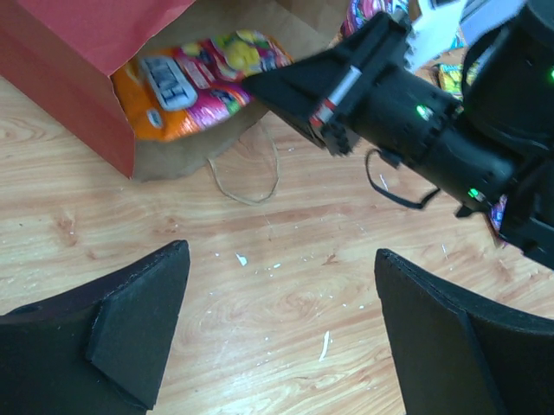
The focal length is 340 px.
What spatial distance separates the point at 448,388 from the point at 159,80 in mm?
272

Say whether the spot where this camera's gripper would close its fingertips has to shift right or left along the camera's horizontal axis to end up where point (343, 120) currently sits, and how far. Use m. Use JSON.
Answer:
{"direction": "right", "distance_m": 0.042}

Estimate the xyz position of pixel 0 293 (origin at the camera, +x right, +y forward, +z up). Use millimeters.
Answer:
(-226, 267, -66)

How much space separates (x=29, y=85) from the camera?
0.899 ft

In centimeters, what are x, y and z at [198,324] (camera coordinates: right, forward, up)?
(-8.2, 32.9, -11.2)

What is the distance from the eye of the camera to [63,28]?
173 millimetres

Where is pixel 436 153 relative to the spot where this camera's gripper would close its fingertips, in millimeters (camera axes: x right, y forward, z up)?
(100, 68, 55)

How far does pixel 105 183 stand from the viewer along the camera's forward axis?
325mm

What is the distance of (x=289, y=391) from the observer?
1.156 feet

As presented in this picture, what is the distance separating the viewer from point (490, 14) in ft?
2.453

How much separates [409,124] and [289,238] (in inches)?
8.48

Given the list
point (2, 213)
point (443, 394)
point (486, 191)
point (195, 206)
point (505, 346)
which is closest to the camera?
point (505, 346)

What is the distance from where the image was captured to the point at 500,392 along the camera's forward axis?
65 mm

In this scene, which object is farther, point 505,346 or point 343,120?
point 343,120

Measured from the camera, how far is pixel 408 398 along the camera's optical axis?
10.8 centimetres

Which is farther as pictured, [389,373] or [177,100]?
[389,373]

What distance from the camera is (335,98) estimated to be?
0.226 metres

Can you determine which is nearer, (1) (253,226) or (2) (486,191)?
(2) (486,191)

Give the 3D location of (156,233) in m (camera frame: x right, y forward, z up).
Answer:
(-0.125, 0.334, -0.023)

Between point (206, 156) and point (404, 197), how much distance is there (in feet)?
1.005

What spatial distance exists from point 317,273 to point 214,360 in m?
0.152

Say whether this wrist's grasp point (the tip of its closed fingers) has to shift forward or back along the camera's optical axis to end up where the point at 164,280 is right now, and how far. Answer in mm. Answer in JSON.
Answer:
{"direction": "back", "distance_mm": 29}

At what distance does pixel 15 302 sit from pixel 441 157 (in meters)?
0.340

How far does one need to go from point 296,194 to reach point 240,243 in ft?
0.328

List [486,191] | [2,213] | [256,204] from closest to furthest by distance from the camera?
[486,191] → [2,213] → [256,204]

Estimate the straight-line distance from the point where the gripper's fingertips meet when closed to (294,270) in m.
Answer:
0.250

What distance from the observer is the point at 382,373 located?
1.345ft
